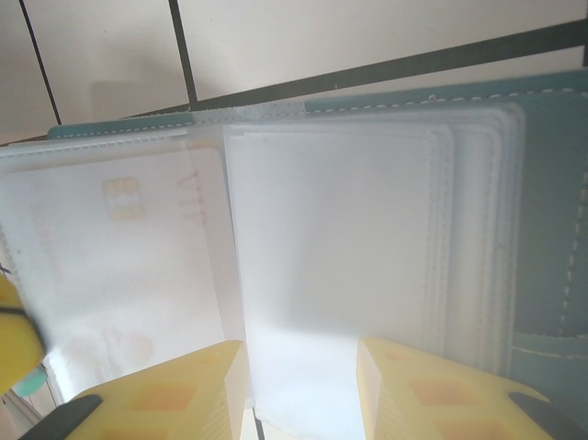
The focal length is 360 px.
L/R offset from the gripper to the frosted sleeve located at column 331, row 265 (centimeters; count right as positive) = 0.7
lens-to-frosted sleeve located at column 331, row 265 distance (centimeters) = 8.4
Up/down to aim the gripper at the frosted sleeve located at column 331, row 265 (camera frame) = up
